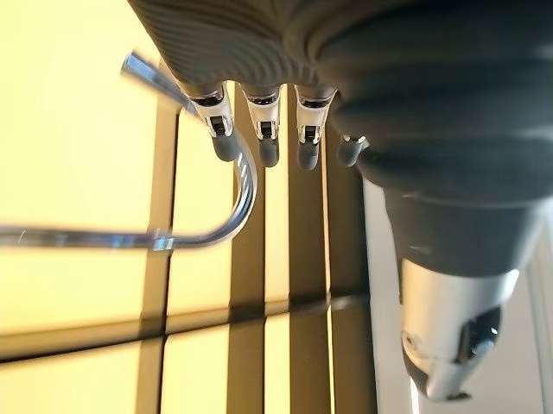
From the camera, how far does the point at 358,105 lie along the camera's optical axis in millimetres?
61

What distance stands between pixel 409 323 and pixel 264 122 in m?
0.134

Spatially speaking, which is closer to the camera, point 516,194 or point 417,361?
point 516,194

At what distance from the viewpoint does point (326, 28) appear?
54mm

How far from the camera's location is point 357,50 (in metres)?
0.053

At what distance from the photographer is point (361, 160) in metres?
0.074

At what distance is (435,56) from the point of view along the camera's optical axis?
4.9 cm

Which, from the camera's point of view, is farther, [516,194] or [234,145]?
[234,145]

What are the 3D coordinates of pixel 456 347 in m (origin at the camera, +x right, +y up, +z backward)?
(0.057, -0.041, -0.089)

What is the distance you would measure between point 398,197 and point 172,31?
0.250ft

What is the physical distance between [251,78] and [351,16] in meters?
0.047

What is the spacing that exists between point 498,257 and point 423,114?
1.65 inches

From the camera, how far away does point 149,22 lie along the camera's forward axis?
2.92 inches

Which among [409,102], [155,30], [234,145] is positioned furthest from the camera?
[234,145]

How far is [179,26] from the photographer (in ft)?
0.239

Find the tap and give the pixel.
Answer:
[247,198]

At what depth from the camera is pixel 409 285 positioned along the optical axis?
0.086 metres

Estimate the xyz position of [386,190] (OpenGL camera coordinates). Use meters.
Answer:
(0.027, 0.009, -0.071)
